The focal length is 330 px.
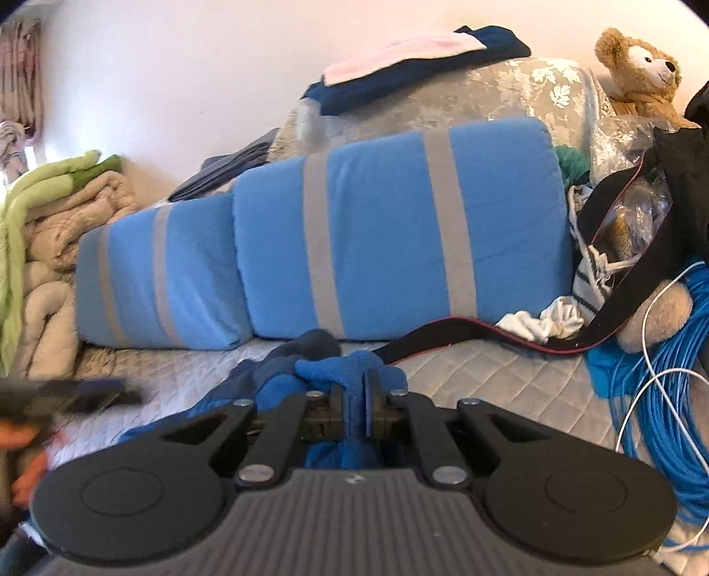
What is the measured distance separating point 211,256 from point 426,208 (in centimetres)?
43.5

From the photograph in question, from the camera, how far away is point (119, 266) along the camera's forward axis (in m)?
0.677

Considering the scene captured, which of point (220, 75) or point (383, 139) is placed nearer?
point (383, 139)

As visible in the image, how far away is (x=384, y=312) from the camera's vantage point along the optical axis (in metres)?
0.539

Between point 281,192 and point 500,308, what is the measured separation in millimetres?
424

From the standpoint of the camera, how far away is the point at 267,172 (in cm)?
59.1

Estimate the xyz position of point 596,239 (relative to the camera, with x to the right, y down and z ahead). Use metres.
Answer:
(0.360, -0.093, 0.387)

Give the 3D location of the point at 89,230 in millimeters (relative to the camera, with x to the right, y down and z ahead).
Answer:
(-859, -232, 805)

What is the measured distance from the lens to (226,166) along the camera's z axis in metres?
0.700

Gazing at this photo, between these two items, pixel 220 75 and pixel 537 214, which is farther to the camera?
pixel 220 75

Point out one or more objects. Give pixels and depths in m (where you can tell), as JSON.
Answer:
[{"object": "blue striped cushions", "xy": [390, 230], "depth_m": 0.510}, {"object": "blue fleece garment", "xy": [346, 368]}, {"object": "quilted bed cover", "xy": [488, 377], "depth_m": 0.424}, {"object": "black strap", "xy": [465, 329], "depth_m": 0.493}]

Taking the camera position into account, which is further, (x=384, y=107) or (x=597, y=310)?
(x=384, y=107)

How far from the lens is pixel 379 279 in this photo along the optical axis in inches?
20.88

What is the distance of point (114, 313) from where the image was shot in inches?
27.74

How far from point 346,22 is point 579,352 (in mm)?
844

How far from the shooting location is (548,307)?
0.456 meters

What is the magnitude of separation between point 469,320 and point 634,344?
26.1cm

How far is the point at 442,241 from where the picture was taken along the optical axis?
1.601 ft
